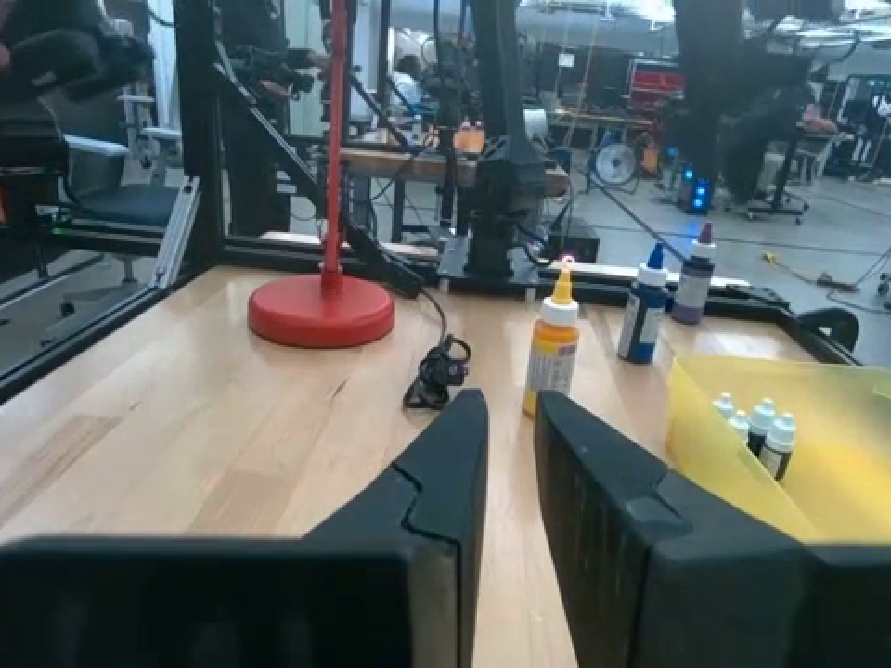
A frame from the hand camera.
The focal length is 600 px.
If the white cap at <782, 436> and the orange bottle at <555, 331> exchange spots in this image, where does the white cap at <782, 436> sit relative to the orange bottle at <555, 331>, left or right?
Left

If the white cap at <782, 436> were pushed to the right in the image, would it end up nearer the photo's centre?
No

